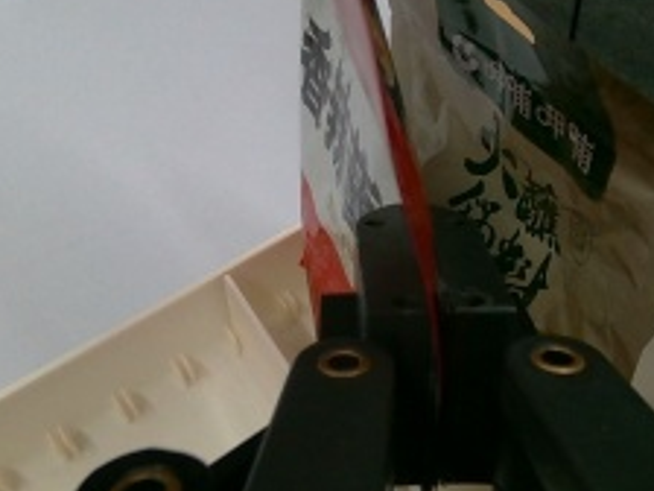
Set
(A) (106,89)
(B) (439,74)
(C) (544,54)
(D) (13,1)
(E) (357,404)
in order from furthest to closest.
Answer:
(D) (13,1), (A) (106,89), (B) (439,74), (C) (544,54), (E) (357,404)

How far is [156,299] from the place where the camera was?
293mm

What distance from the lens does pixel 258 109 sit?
35.7 cm

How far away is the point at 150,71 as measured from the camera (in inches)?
14.66

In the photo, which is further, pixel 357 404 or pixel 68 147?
pixel 68 147

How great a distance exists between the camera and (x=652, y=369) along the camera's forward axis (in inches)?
7.51

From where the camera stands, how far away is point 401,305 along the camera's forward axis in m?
0.081

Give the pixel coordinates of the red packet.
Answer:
[343,156]

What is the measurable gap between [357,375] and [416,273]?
0.064 ft

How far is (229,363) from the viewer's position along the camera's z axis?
0.883 feet

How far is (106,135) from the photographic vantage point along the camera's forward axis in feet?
1.133

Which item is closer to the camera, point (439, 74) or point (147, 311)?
point (439, 74)

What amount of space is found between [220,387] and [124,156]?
14.2 centimetres

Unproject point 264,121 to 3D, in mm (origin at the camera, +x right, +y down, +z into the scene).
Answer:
(-35, -69, 352)

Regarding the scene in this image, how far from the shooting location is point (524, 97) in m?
0.160

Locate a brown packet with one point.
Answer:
(556, 191)

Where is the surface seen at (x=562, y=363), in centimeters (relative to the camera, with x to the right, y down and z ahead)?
(2.7, 1.4, 7.3)

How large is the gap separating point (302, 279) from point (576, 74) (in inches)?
6.27

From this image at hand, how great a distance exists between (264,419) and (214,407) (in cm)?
2.1
